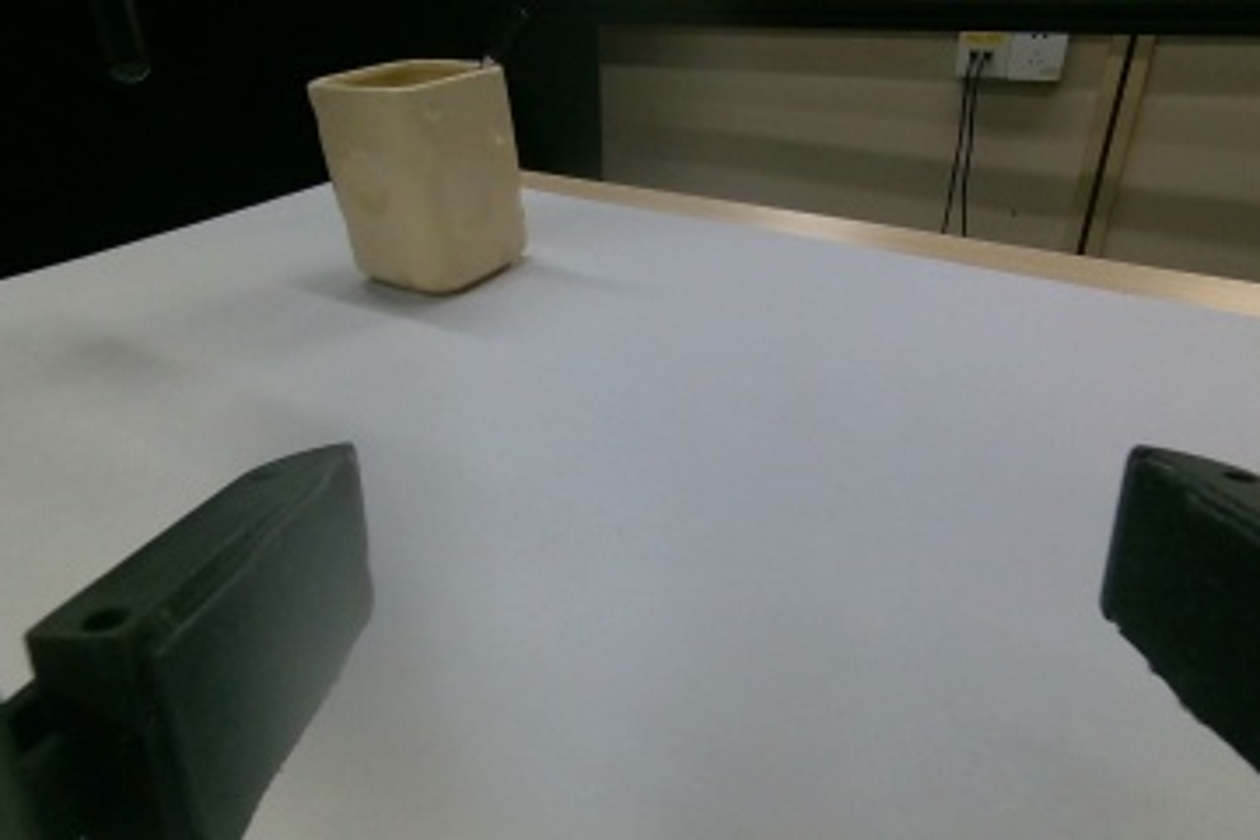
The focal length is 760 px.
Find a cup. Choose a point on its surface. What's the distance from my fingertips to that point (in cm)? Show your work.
Where the fingertips would meet: at (727, 463), depth ≈ 11.2 cm
Cup: at (414, 113), depth ≈ 36.3 cm
Forward = object depth - fingertip depth = 36.3 - 11.2 = 25.1 cm
Right of the fingertips ≈ -13.0 cm
Down from the fingertips ≈ -15.3 cm
Straight-line distance = √(forward² + right² + down²) = √(25.1² + (-13.0)² + (-15.3)²) = 32.1 cm
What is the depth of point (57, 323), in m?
0.416
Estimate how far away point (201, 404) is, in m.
0.334
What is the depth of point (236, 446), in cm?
30.4
